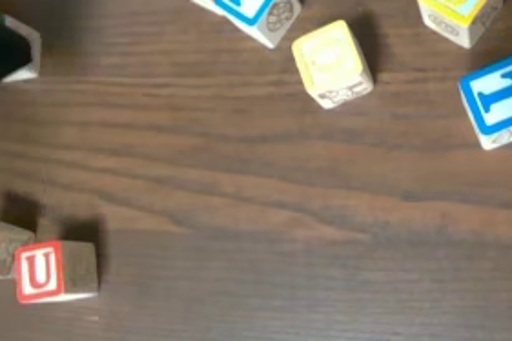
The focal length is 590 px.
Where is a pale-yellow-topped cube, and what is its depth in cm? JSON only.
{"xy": [328, 57], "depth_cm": 29.0}
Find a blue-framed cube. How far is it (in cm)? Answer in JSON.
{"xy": [503, 101], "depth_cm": 26.3}
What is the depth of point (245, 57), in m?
0.34
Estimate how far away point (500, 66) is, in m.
0.27
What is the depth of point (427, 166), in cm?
29.9
